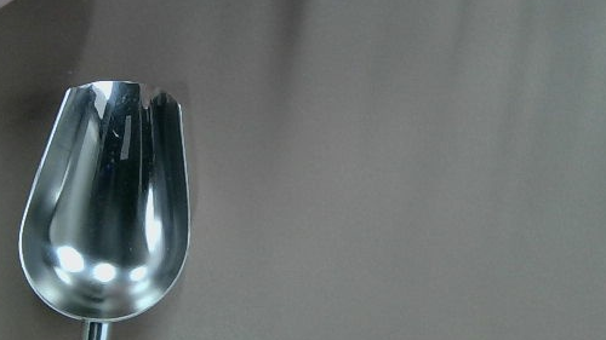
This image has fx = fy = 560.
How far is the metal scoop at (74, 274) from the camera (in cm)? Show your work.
True size ~ 8.4 cm
Endpoints: (19, 259), (162, 298)
Apparent size = sqrt((162 - 19)**2 + (298 - 259)**2) = 148 px
Depth = focal length * true size / apparent size = 560 * 8.4 / 148 = 31.8 cm
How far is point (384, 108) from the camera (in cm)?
37.3
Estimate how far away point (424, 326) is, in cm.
38.4
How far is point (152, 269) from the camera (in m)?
0.333
